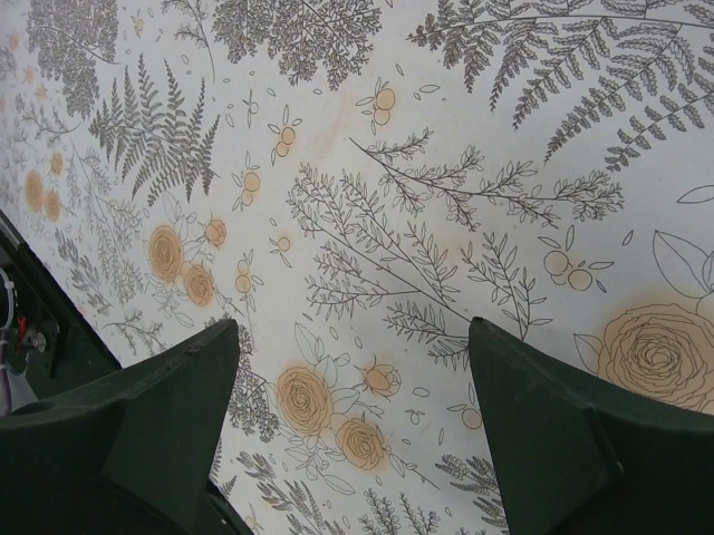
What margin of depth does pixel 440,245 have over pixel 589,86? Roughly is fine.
Roughly 4cm.
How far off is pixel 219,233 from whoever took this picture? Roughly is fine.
About 27cm from the camera.
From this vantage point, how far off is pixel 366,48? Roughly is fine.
It's roughly 21cm from the lens.
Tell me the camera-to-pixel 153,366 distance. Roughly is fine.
That's 10cm.
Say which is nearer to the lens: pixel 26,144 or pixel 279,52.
Going with pixel 279,52.
